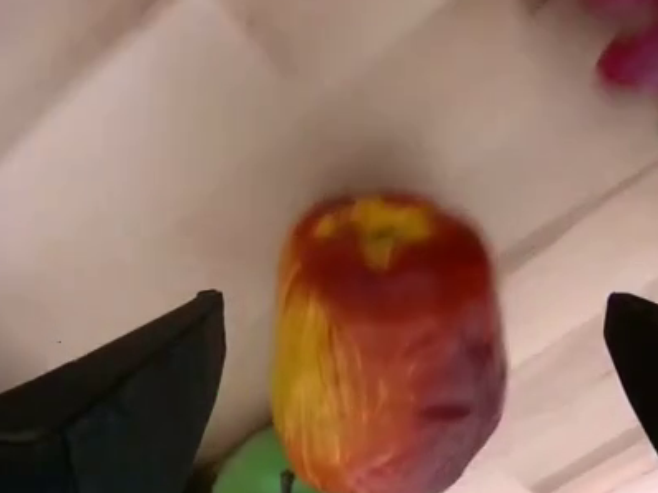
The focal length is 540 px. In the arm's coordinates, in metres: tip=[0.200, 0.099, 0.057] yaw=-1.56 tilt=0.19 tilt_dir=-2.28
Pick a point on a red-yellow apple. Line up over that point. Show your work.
Red-yellow apple: at (388, 347)
Going straight down, the gripper lands at: (396, 234)
Error right in the picture ≈ -0.005 m
Error up in the picture ≈ -0.019 m
Picture right, in the arm's axes = (cos(yaw), sin(yaw)) = (cos(-1.56), sin(-1.56)) = (0.011, -1.000)
Picture up, in the arm's axes = (-sin(yaw), cos(yaw)) = (1.000, 0.011)
Move = error right × picture right + error up × picture up = -0.005 × (0.011, -1.000) + (-0.019) × (1.000, 0.011) = (-0.019, 0.005) m
New position = tip + move = (0.200, 0.099) + (-0.019, 0.005) = (0.181, 0.104) m
Distance to move = √((-0.019)² + 0.005²) = 0.01965 m
Lined up before the move (within 0.02 m)? 0.01965 < 0.02, so yes
